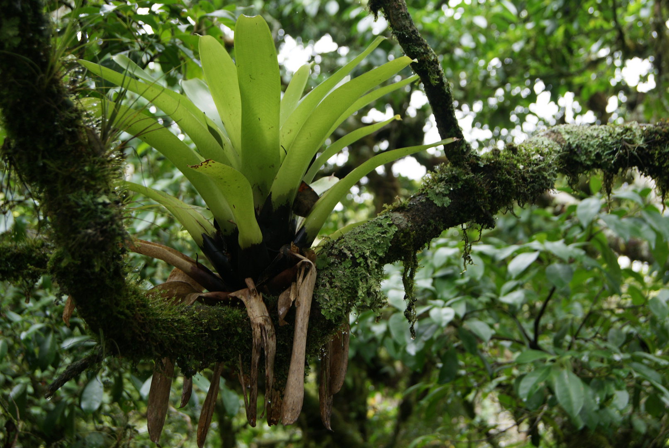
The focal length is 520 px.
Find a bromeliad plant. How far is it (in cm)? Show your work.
Position in the image: (255, 162)
Edge pixels: (238, 22), (288, 420)
Span in pixels = sqrt((288 - 238)^2 + (420 - 22)^2) = 401 px
True span: about 54.3 cm
Depth = focal length * true span / span in pixels = 520 * 54.3 / 401 = 70.4 cm
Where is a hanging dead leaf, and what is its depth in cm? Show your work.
Position in the image: (298, 342)
Edge pixels: (289, 424), (307, 259)
Span in pixels = sqrt((307 - 289)^2 + (424 - 259)^2) = 166 px
True span: about 19.3 cm
Depth = focal length * true span / span in pixels = 520 * 19.3 / 166 = 60.5 cm
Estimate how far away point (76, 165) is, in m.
0.518
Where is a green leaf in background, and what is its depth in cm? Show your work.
Position in the image: (568, 391)
Edge pixels: (562, 368), (576, 417)
Span in pixels = sqrt((576 - 562)^2 + (417 - 368)^2) = 51 px
True span: about 10.5 cm
Depth = focal length * true span / span in pixels = 520 * 10.5 / 51 = 107.1 cm
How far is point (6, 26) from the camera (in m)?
0.477
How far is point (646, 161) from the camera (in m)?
0.919
